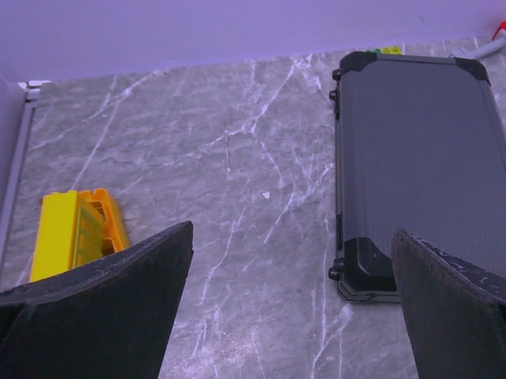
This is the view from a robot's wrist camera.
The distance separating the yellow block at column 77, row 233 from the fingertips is twenty-nine centimetres.
